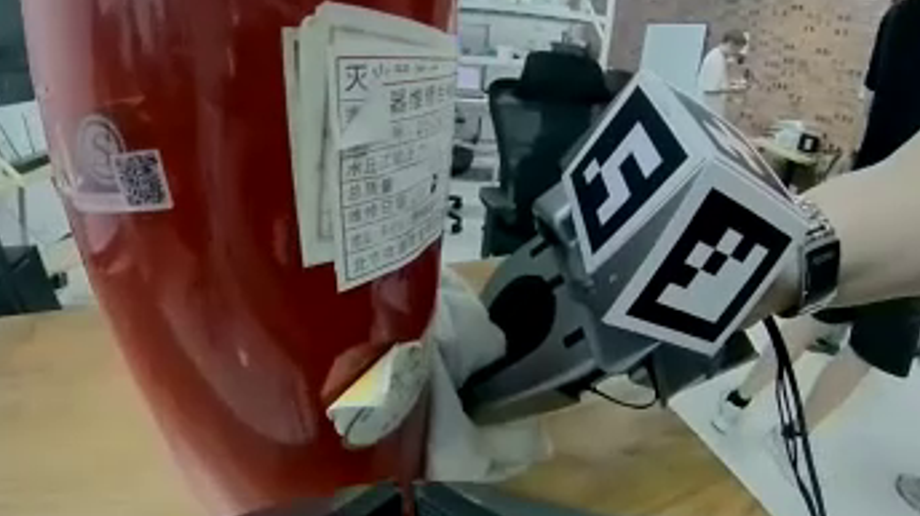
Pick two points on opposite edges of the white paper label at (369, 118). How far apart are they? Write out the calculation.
Real size ≈ 6.3 cm
Edges: (369, 9), (369, 282)
Size in pixels = 282 − 9 = 273 px
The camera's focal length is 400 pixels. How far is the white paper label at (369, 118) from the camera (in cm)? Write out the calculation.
Depth = focal length × real size ÷ size in pixels = 400 × 6.3 ÷ 273 = 9.2 cm
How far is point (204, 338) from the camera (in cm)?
9.6
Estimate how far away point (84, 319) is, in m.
0.479
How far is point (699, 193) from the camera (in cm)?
10.4
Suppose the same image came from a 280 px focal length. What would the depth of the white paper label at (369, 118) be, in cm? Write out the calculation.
Depth = focal length × real size ÷ size in pixels = 280 × 6.3 ÷ 273 = 6.5 cm
